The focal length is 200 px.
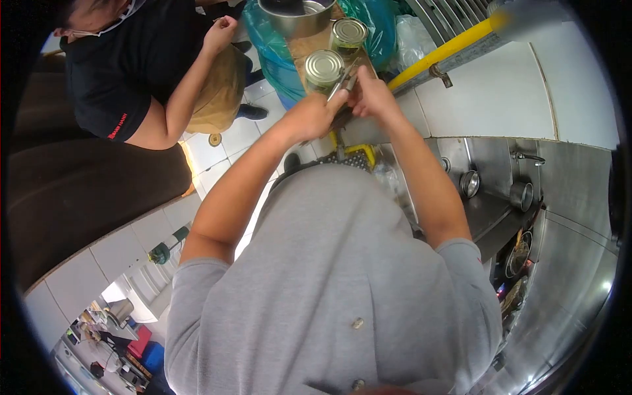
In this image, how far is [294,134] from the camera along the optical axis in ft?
1.042

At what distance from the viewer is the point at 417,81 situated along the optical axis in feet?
1.009

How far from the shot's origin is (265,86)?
4.257 feet

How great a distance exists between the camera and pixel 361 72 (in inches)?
14.34

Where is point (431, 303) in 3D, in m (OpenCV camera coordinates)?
(0.124, 0.117, 0.169)

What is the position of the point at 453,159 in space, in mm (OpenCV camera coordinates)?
(847, -216, 1029)

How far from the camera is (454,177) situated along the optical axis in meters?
1.083

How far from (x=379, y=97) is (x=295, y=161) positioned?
3.694 ft

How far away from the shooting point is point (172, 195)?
117.9 cm

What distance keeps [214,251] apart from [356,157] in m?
1.323

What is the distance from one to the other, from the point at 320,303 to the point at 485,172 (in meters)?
1.324

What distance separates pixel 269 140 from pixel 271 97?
121.7cm

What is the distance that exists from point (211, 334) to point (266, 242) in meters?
0.131

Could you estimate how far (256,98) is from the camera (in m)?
1.315

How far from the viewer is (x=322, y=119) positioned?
0.328 meters

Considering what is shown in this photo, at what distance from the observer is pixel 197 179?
1.370 meters

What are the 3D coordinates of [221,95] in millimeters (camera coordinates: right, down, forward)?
(-307, -321, 548)
